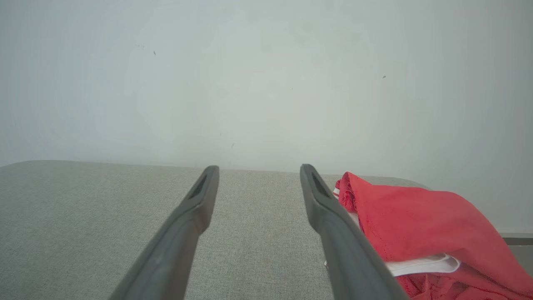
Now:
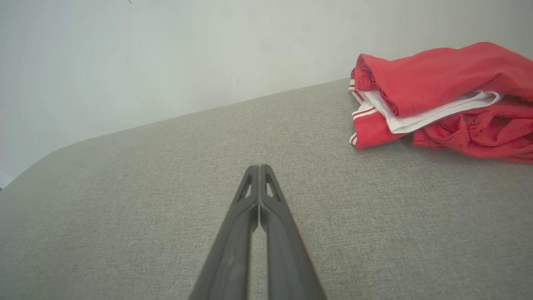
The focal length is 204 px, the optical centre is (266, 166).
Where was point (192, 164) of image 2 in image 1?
hidden
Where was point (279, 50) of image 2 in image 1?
[277, 132]
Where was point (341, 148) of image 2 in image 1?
[315, 269]
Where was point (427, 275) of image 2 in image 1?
out of view
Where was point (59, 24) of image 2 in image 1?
[79, 52]
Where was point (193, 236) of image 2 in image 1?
out of view
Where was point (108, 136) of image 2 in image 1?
[85, 172]
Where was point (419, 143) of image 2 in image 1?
hidden
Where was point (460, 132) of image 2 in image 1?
[423, 294]
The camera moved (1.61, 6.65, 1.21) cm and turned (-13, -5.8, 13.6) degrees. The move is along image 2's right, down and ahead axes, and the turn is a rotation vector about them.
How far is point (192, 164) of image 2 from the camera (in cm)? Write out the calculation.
In image 1: hidden, so can't triangulate
Estimated depth ~ 28.3 cm
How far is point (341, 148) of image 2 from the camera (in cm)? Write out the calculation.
In image 1: (315, 269)
Lens distortion: small
Corrected for the turn = (315, 269) rotated by (13, 5.8, -13.6) degrees = (350, 203)
Disparity in y = 203 - 148 = 55 px
Pixels from centre = 203 - 166 = 37 px
Depth = (focal length * move down - pixels from centre * move ahead) / disparity = (204 * 6.65 - 37 * 1.21) / 55 = (1356.6 - 44.77) / 55 = 1311.83 / 55 = 23.9 cm
